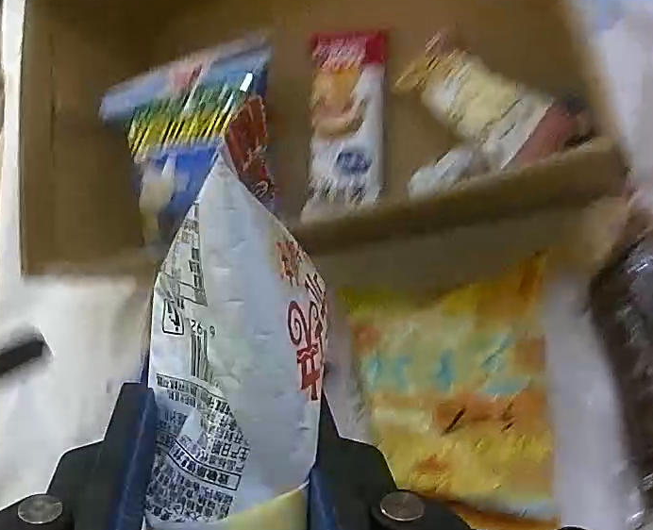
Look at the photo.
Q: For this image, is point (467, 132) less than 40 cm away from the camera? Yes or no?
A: Yes
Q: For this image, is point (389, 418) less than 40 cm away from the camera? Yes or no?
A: Yes
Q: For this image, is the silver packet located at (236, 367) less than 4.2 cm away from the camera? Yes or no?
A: No
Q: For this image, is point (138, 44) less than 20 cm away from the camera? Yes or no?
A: No
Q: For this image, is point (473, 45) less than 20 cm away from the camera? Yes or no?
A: No
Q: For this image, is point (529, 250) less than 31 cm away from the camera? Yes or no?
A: Yes
